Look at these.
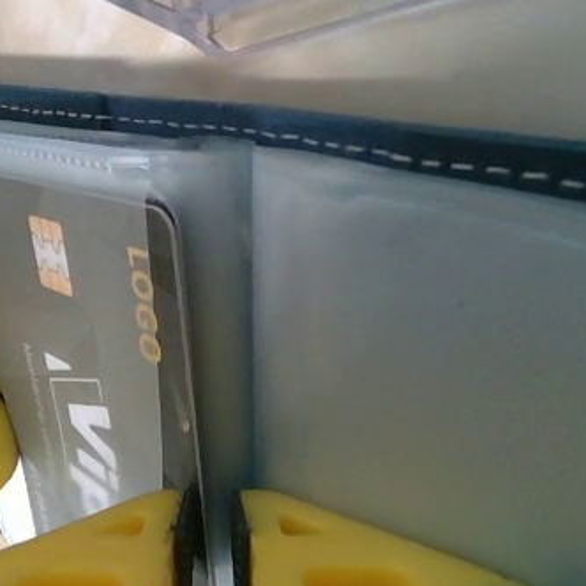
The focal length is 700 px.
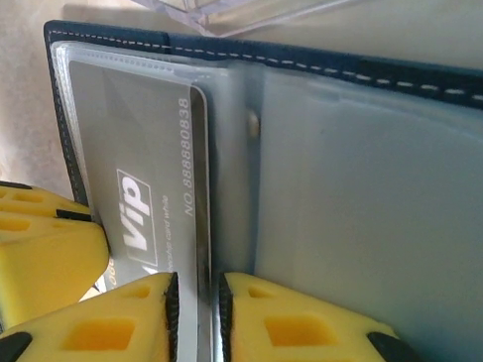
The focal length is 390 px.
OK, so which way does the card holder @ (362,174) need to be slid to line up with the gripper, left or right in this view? Left
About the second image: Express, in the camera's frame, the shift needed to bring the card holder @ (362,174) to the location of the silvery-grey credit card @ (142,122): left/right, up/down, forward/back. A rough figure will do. Left: 4 cm, up: 1 cm, forward: 3 cm
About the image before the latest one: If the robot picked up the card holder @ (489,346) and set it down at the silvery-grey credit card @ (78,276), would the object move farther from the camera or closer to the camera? Farther
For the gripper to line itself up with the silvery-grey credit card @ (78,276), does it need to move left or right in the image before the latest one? Left
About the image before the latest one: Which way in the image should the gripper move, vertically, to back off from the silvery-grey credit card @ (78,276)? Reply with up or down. Down
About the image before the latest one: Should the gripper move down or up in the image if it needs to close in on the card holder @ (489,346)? Up
